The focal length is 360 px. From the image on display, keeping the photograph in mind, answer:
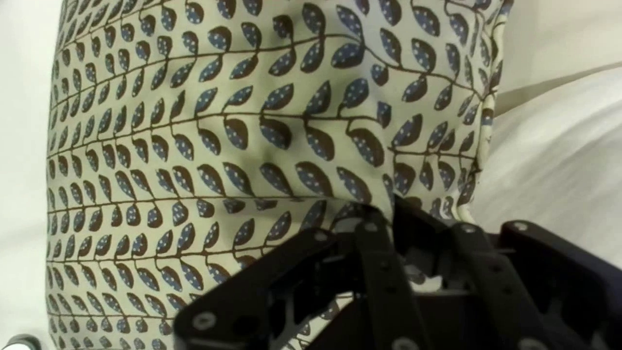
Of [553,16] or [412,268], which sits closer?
[412,268]

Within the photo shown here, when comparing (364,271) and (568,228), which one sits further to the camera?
(568,228)

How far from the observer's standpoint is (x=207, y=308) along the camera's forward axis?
0.289ft

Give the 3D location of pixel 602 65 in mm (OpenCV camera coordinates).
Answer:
(300, -115, 370)

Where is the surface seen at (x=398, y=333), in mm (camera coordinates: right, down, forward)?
(17, 32, 72)

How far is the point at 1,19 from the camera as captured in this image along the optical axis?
35.4 centimetres

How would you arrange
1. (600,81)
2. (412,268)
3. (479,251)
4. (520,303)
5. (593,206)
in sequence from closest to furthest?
1. (520,303)
2. (479,251)
3. (412,268)
4. (593,206)
5. (600,81)

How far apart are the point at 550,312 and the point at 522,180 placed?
30.8 centimetres

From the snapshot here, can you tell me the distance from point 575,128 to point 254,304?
1.281ft

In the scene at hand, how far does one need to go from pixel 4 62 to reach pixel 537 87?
566 millimetres

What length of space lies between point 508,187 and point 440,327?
0.34 m

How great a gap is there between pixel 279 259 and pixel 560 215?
324 millimetres

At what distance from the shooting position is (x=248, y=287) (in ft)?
0.31

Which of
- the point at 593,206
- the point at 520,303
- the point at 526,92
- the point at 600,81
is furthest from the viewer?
the point at 526,92

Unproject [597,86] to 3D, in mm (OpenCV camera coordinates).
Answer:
(283, -89, 356)

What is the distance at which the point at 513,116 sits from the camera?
395mm

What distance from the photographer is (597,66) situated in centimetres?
37.2

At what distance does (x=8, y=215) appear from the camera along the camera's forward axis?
0.40 metres

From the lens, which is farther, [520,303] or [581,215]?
[581,215]

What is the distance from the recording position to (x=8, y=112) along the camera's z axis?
0.38m

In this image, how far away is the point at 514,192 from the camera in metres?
0.37

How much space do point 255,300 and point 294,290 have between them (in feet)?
0.06

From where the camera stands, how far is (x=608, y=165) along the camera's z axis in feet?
1.05
